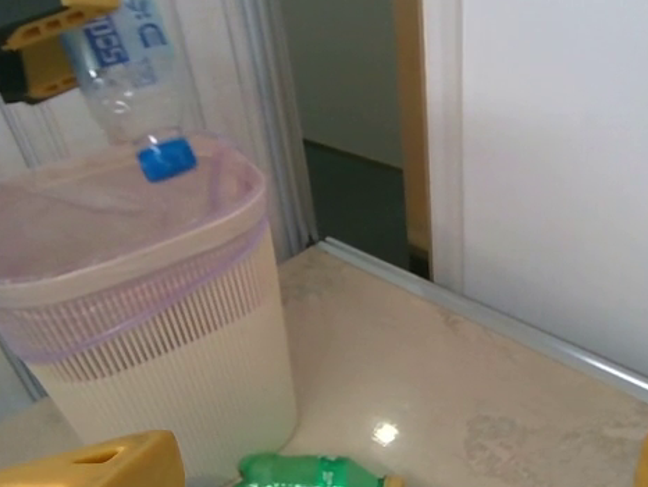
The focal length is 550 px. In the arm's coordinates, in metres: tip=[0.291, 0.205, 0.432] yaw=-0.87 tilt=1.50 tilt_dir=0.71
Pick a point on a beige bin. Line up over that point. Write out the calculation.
Beige bin: at (145, 333)
Spot straight below the gripper: below the image
Gap right in the image ≈ -0.224 m
Gap up in the image ≈ 0.279 m
Image right, in the arm's axes = (cos(yaw), sin(yaw)) = (cos(-0.87), sin(-0.87)) = (0.645, -0.764)
Image up, in the arm's axes = (-sin(yaw), cos(yaw)) = (0.764, 0.645)
Move = gap right * image right + gap up * image up = -0.224 * (0.645, -0.764) + 0.279 * (0.764, 0.645) = (0.069, 0.351) m
Target = tip + move = (0.291, 0.205) + (0.069, 0.351) = (0.360, 0.556) m
Distance to move = sqrt(0.069^2 + 0.351^2) = 0.358 m
Lined up already (within 0.02 m)? 0.358 >= 0.02, so no
